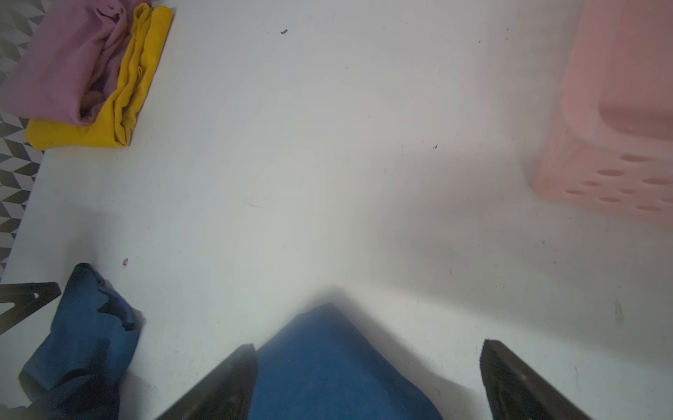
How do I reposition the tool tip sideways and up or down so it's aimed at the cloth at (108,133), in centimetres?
32.1 left / 3.8 up
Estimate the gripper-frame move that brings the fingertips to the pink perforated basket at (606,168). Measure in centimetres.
10.8 right / 6.0 up / 3.8 forward
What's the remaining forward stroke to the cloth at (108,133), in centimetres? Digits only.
26.4
